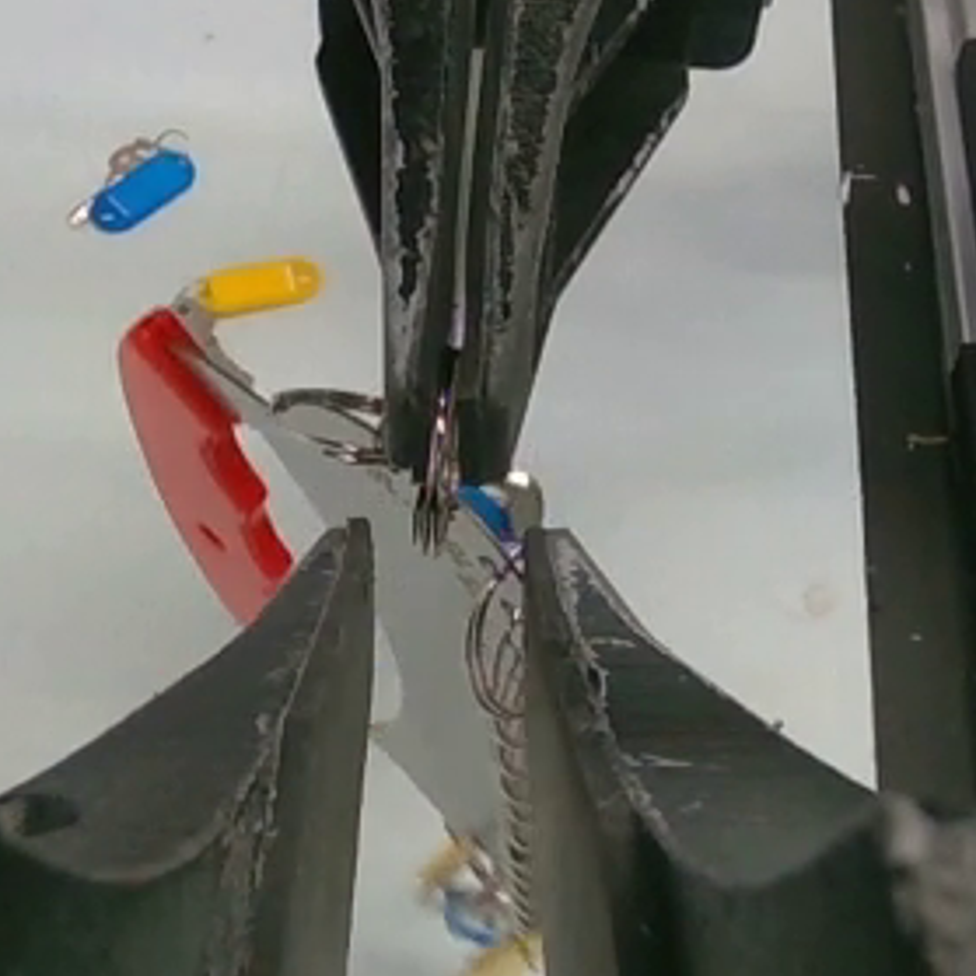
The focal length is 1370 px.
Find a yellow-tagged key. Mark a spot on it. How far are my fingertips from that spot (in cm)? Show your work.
Where the fingertips would meet: at (439, 561), depth: about 14.9 cm
Yellow-tagged key: at (260, 285), depth: about 53.2 cm
Forward = object depth - fingertip depth = 53.2 - 14.9 = 38.3 cm
Right of the fingertips: about -7.4 cm
Down from the fingertips: about -6.2 cm
Distance = sqrt(forward^2 + right^2 + down^2) = sqrt(38.3^2 + (-7.4)^2 + (-6.2)^2) = 39.5 cm
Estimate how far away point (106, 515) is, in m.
0.478
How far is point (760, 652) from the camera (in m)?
0.443
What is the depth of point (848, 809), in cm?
7.7
